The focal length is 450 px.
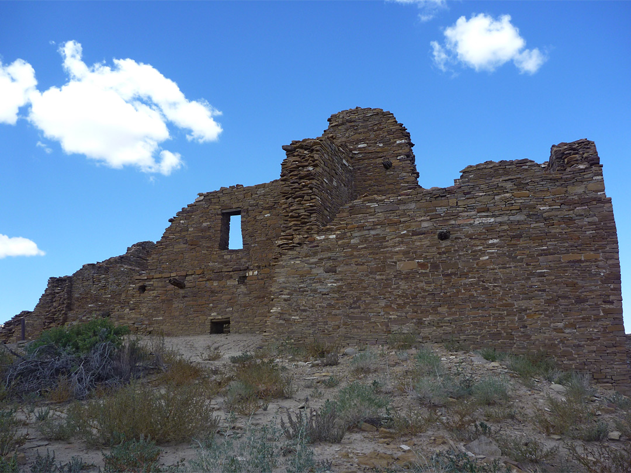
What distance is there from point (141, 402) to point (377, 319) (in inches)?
227

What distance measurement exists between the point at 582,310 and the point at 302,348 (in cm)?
576

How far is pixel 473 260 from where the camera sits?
9750 mm

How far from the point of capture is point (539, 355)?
8.70m

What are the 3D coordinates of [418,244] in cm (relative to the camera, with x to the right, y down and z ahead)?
(232, 19, 1017)

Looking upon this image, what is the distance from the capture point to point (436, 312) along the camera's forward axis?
962cm

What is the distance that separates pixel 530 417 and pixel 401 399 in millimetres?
1765

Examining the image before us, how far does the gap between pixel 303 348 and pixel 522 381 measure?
4456mm

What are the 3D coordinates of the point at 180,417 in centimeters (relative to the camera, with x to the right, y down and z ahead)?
(-155, 209, 517)

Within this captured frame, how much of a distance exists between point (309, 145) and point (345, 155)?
8.13 feet

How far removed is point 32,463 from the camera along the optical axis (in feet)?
14.8

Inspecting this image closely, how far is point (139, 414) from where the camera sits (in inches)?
201

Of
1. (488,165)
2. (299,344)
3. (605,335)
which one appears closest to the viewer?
(605,335)

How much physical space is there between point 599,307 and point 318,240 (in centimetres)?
607

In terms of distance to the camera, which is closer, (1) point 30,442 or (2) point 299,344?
(1) point 30,442

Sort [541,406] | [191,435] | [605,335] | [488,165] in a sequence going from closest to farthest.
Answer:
[191,435] < [541,406] < [605,335] < [488,165]

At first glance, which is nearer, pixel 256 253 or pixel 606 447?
pixel 606 447

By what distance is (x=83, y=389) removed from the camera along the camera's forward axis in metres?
7.39

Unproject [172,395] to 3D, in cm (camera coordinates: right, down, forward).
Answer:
(-185, 206, 582)

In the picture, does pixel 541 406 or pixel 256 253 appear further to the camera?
pixel 256 253

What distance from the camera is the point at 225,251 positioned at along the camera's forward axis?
14.8 m

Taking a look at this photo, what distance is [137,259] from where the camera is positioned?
2005 cm

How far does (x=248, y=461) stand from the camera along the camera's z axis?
4.26 m
